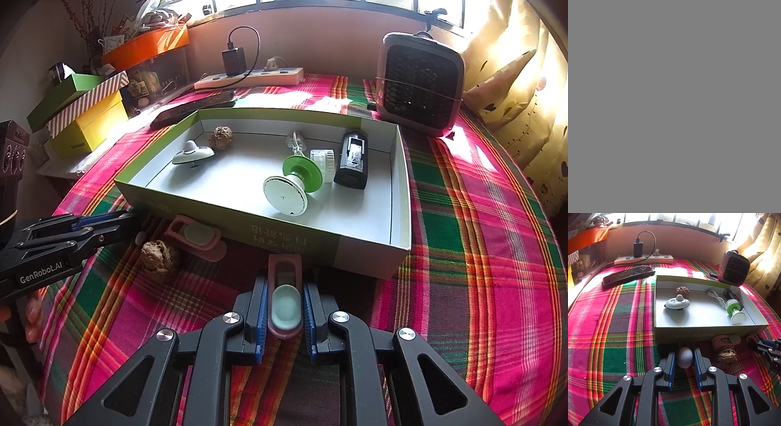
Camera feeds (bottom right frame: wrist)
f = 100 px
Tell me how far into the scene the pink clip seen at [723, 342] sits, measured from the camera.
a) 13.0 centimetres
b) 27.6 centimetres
a
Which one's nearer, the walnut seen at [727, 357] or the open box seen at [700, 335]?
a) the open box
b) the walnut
b
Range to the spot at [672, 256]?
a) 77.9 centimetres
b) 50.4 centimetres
b
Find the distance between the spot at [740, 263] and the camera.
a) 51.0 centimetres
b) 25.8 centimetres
b
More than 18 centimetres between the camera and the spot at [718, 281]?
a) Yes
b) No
a
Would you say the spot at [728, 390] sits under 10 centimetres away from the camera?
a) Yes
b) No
a
